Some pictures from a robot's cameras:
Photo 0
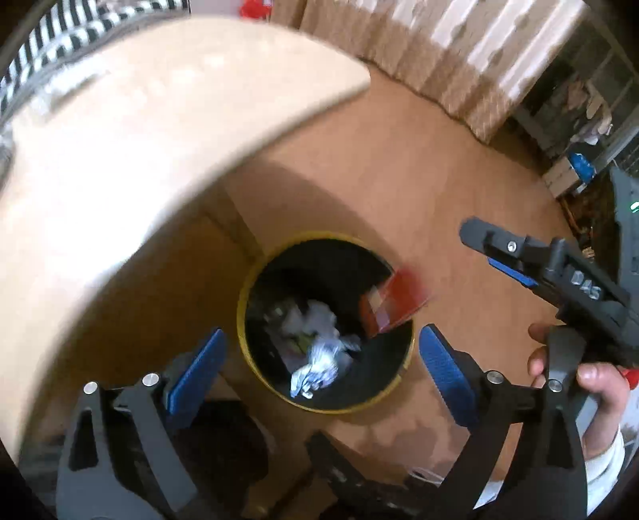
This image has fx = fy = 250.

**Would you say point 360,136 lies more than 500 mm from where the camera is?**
yes

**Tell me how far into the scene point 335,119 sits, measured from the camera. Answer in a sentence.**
The range from the camera to point 335,119 is 921 mm.

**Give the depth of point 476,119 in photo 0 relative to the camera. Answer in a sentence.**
The estimated depth of point 476,119 in photo 0 from the camera is 1231 mm.

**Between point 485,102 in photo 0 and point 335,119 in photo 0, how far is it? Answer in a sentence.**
In the real scene, point 335,119 in photo 0 and point 485,102 in photo 0 are separated by 1136 mm, point to point.

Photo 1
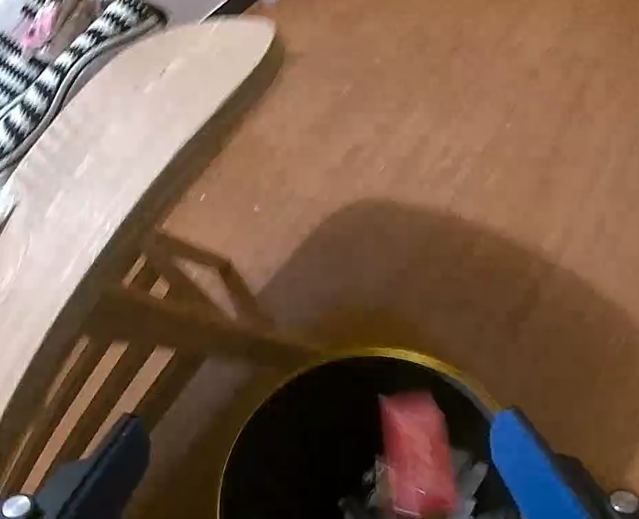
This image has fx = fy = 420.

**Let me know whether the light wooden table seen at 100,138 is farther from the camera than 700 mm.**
no

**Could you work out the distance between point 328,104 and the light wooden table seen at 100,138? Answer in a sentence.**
A string stretched from point 328,104 to the light wooden table seen at 100,138 would measure 795 mm.

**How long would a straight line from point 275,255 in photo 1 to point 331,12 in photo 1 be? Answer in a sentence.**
From point 275,255 in photo 1 to point 331,12 in photo 1 it is 1094 mm.

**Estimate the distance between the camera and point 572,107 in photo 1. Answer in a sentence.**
The image puts point 572,107 in photo 1 at a depth of 690 mm.

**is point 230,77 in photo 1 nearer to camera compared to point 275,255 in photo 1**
yes

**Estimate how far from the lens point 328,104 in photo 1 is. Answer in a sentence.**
Point 328,104 in photo 1 has a depth from the camera of 1044 mm.

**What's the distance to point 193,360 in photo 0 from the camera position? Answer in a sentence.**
The camera sees point 193,360 in photo 0 at a depth of 78 mm.

